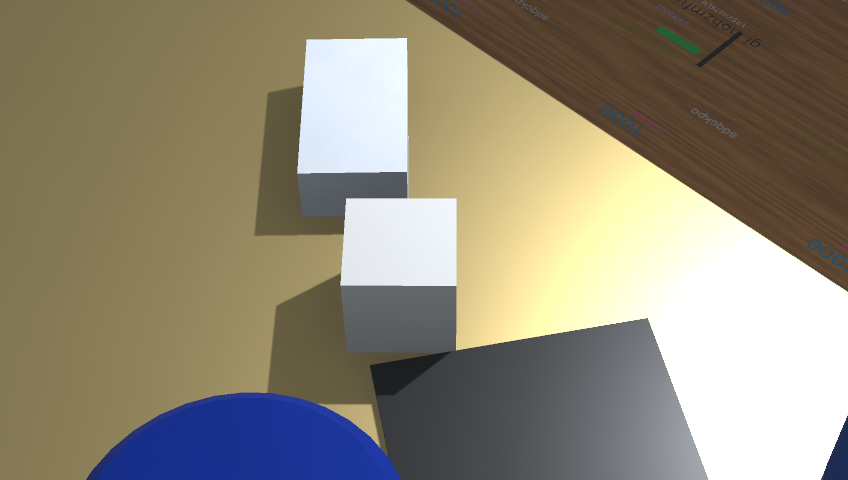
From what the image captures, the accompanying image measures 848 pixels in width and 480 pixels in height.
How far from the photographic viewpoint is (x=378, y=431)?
0.421 metres

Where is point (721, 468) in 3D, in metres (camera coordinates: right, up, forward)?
(0.090, -0.069, 0.411)

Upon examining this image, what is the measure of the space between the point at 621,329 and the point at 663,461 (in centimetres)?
5.0

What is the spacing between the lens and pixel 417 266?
41.8 cm

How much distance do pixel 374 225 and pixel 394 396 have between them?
0.178 ft

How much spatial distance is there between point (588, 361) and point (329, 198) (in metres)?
0.107

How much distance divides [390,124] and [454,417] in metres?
0.112

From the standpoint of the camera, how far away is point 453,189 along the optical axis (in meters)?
0.486

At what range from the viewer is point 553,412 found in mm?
422

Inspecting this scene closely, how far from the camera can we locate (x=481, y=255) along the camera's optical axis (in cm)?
46.6

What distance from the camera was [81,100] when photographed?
0.517 metres

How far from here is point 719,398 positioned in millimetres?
428

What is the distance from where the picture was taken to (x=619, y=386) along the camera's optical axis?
42.8 cm

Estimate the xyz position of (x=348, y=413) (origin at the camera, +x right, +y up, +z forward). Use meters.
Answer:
(-0.024, -0.055, 0.426)

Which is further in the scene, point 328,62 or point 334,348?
point 328,62

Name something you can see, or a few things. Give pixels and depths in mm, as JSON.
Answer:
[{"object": "cube", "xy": [399, 275], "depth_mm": 416}]

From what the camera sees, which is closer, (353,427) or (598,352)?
(353,427)

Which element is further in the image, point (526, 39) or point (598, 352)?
point (526, 39)
